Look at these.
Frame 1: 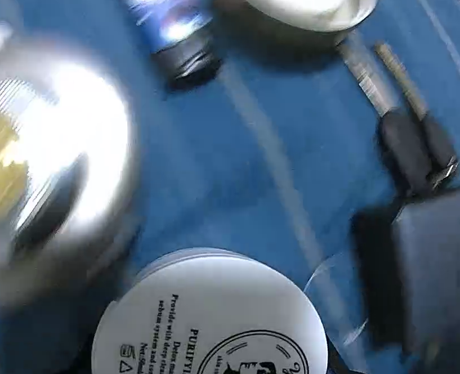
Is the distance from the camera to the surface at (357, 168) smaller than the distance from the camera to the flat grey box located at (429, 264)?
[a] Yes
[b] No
b
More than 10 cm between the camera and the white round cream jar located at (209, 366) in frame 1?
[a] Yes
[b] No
b
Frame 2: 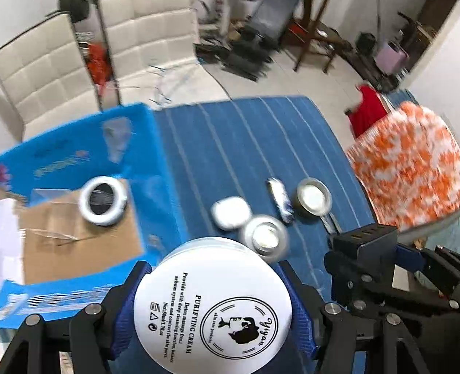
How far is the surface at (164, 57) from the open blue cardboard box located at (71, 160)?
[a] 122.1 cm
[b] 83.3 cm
b
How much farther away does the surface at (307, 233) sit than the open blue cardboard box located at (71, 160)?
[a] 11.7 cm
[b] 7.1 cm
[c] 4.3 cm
b
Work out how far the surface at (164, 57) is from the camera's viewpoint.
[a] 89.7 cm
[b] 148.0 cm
a
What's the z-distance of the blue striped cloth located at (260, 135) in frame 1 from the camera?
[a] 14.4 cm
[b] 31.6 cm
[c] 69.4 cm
a
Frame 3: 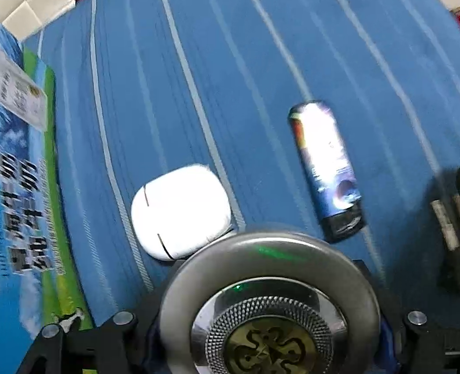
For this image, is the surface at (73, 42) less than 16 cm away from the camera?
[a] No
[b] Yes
a
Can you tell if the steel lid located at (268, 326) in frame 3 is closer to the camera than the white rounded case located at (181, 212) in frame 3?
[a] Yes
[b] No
a
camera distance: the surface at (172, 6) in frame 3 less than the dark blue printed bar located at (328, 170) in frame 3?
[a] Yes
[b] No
b
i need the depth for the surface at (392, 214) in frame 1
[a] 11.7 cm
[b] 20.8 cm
a
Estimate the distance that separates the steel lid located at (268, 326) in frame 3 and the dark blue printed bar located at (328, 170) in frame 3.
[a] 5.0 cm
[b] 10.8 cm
b
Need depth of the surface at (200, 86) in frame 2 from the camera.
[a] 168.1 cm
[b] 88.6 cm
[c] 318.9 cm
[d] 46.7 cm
b
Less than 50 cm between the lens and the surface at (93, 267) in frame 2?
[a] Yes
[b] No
a
